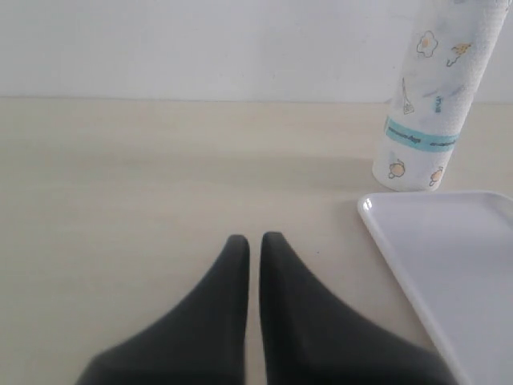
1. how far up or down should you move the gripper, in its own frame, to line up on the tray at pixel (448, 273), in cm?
Down 13.4 cm
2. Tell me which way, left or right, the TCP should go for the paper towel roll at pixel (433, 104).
Right
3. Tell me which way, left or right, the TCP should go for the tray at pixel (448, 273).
Right
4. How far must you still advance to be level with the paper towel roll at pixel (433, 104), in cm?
About 31.6 cm
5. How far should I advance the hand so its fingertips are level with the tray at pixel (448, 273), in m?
About 0.200 m
